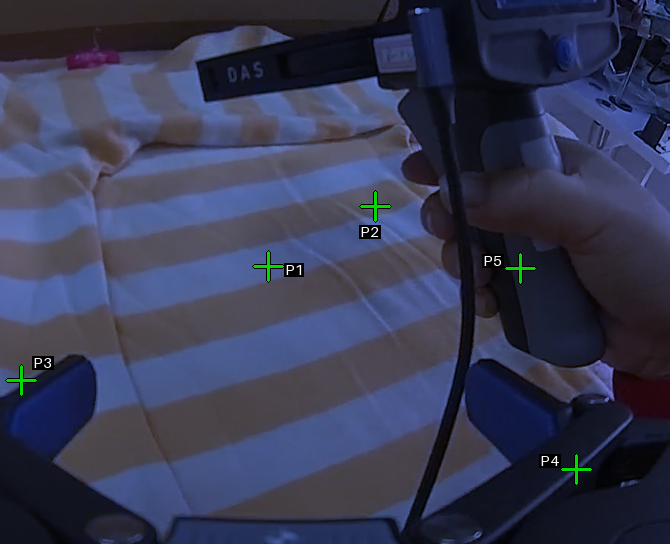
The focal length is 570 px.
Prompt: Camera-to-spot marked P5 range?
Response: That's 203 millimetres.

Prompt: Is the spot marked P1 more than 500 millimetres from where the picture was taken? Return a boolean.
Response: False

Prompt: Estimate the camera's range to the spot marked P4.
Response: About 75 millimetres from the camera.

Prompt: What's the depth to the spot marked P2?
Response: Looks like 320 millimetres.

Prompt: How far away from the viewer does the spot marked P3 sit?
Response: It's about 184 millimetres away.

